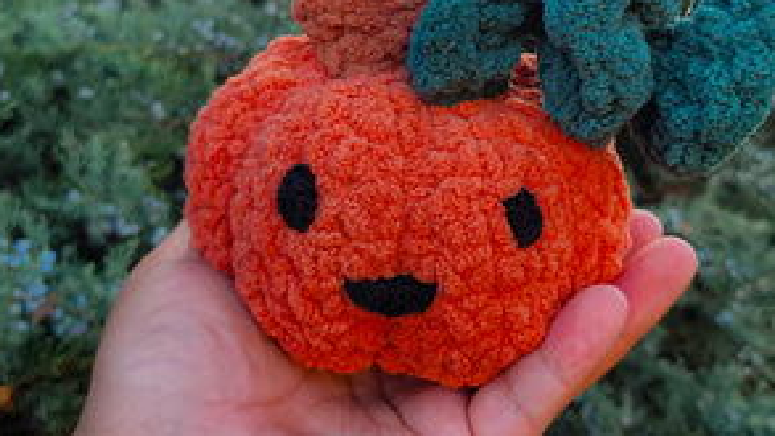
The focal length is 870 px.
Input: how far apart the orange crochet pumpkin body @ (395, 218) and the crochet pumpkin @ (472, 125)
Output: Around 2.8 centimeters.
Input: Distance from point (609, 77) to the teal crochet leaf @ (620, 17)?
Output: Around 1.3 centimeters.
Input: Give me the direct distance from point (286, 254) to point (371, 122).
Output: Around 3.6 centimeters.
